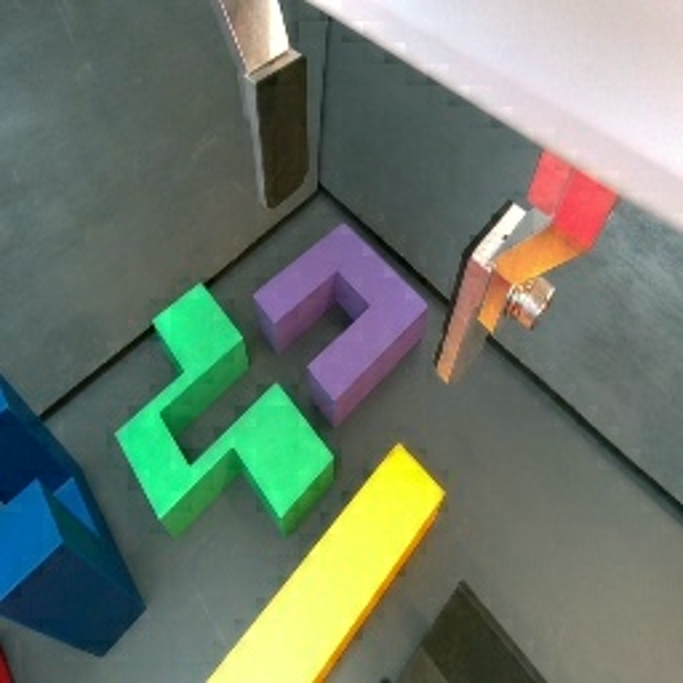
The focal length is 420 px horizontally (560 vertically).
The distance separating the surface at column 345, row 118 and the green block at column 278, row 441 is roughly 10.3 inches.
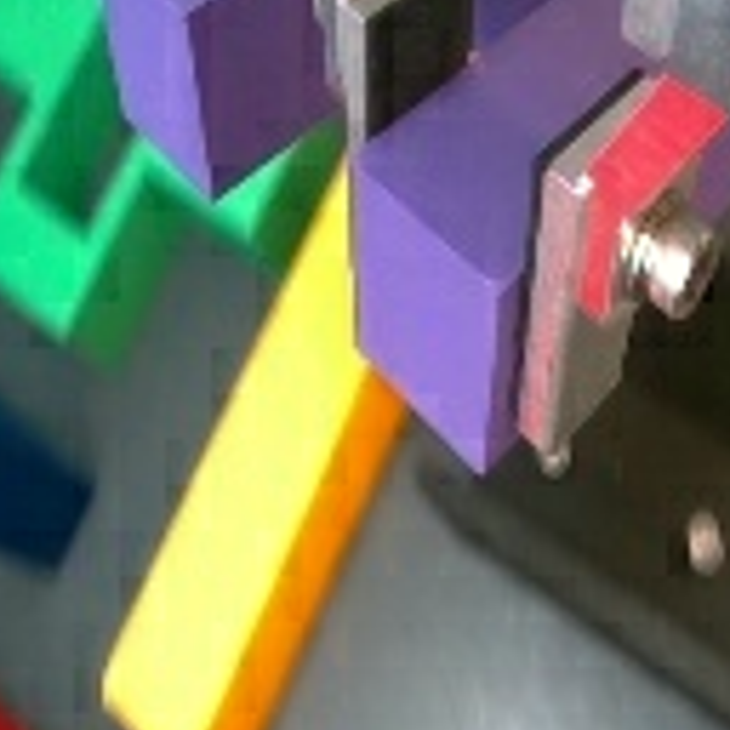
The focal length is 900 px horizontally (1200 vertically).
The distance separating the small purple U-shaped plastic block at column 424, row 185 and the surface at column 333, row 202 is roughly 6.3 inches.
